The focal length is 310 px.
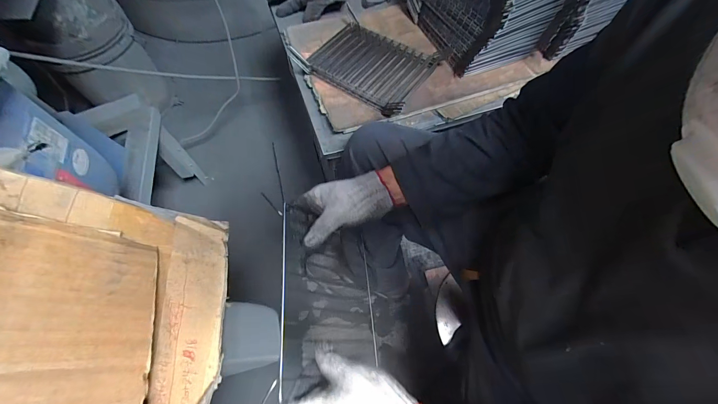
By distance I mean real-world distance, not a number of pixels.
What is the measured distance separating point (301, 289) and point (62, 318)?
1.007m

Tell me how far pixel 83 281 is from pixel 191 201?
1040 mm

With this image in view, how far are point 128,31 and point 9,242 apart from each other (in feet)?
3.991

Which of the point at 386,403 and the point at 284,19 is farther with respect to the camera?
the point at 284,19

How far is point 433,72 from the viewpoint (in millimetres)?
742

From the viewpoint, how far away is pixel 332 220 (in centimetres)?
44.1

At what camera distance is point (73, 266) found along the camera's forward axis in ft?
0.627

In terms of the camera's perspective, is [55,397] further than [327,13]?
No

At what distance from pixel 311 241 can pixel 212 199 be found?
0.854m

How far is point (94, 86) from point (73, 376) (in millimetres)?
1329

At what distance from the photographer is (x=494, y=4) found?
62.0 centimetres

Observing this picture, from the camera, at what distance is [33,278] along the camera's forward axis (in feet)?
0.569

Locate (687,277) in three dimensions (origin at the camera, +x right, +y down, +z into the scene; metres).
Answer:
(0.210, 0.048, 0.201)

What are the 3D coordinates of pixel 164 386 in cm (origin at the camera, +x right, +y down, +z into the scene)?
(-13.1, 12.4, 21.1)

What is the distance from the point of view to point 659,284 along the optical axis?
217mm

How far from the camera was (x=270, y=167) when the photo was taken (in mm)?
1172

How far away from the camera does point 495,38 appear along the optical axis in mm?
654

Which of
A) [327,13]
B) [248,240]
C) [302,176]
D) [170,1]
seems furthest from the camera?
[170,1]

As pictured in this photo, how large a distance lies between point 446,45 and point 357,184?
0.512 meters

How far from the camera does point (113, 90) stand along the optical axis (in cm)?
113.6

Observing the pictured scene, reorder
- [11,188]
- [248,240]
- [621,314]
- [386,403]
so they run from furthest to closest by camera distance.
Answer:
[248,240] → [386,403] → [621,314] → [11,188]

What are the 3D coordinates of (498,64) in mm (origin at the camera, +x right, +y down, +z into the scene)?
(331, -326, 742)

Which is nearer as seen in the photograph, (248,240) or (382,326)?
(382,326)
